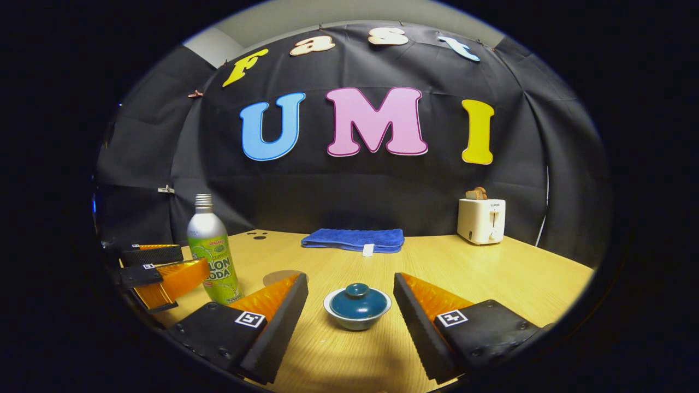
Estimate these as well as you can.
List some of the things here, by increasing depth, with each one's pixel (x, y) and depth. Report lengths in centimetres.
white bowl: [364, 323]; 15.1 cm
green soda bottle: [207, 237]; 15.9 cm
teal lid: [358, 301]; 16.5 cm
white toaster: [480, 221]; 45.8 cm
yellow letter: [477, 151]; 54.5 cm
pink letter: [398, 108]; 55.6 cm
blue towel: [390, 241]; 56.3 cm
blue letter: [254, 147]; 65.1 cm

